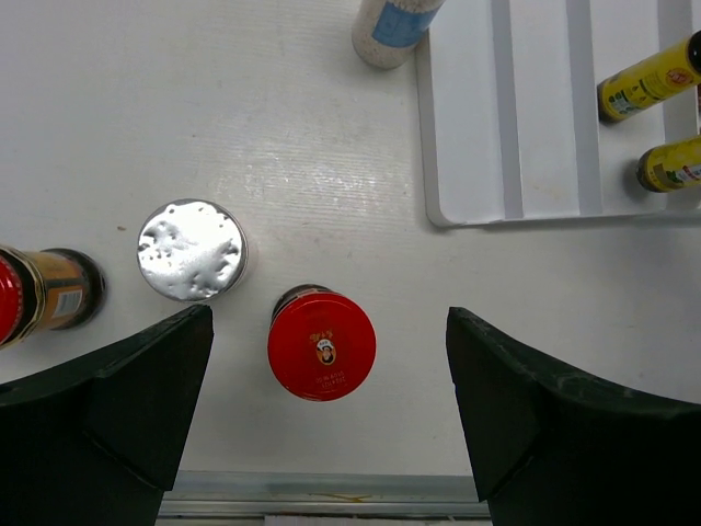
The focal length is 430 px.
Q: Do you know how wide the red-lidded jar at x=322, y=334 is in centimetres?
A: approximately 6 centimeters
Q: Could you estimate how far the slim yellow bottle at x=670, y=71 is from the camera in centimetres?
A: approximately 34 centimeters
